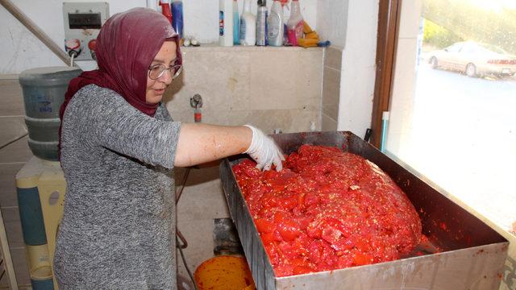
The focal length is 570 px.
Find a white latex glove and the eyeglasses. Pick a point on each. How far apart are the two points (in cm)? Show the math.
White latex glove: pixel (264, 151), depth ≈ 181.8 cm
Eyeglasses: pixel (161, 69), depth ≈ 166.1 cm
Offset across the image ≈ 38.4 cm
Depth offset = 181.8 − 166.1 = 15.7 cm
Total distance = √(offset across the image² + depth offset²) = √(38.4² + 15.7²) = 41.5 cm
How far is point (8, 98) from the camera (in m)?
2.516
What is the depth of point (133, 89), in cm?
164.9
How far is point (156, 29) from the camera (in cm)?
159.8
